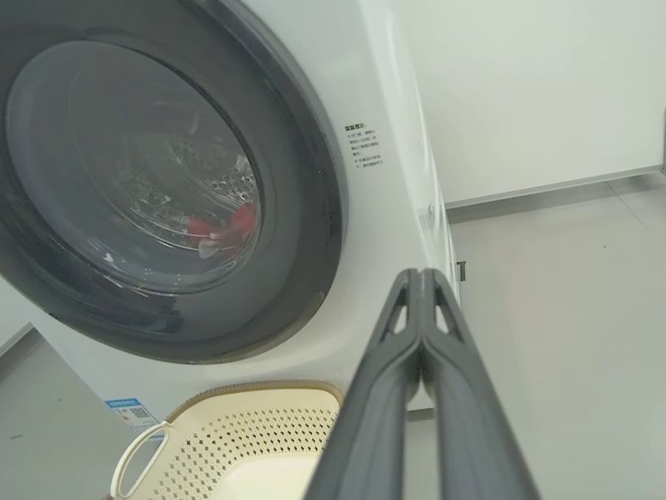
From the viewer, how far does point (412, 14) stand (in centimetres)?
84.9

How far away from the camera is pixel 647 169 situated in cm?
88.7

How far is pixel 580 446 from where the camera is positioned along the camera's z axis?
1.554 ft

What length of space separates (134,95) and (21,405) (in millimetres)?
972

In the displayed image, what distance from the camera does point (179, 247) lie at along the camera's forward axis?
613mm

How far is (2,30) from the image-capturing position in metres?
0.399

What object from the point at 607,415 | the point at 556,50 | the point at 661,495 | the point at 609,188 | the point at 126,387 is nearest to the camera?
the point at 661,495

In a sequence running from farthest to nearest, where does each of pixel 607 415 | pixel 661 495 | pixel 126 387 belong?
pixel 126 387 > pixel 607 415 > pixel 661 495

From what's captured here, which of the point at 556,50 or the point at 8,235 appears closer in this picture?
the point at 8,235

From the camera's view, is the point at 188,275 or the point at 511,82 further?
the point at 511,82

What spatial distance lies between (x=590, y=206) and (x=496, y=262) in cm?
32.9

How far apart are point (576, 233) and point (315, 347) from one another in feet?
2.330

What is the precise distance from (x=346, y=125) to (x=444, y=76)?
60.3 cm

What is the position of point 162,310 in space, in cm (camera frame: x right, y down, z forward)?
(-21.8, 7.8, 55.8)

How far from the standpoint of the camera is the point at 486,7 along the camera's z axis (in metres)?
0.808

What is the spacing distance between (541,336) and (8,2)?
2.562 ft

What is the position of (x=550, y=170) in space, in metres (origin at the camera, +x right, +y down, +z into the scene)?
(0.539, -0.203, 0.942)

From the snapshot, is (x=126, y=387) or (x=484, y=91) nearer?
(x=126, y=387)

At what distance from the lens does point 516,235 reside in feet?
3.171

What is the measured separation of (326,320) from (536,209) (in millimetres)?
796

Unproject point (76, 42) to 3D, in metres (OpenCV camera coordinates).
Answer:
(-0.238, -0.194, 0.425)

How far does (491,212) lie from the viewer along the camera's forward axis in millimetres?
1120

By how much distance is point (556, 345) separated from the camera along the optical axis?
2.072 feet
